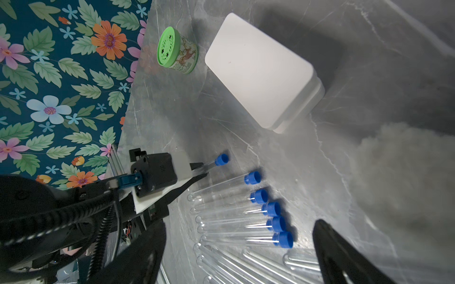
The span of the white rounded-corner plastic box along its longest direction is 5.7 inches.
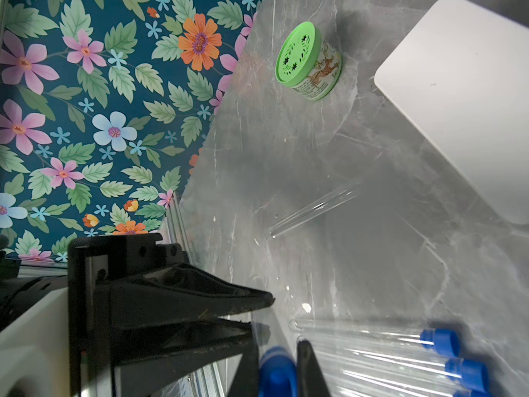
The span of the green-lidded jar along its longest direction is 3.1 inches.
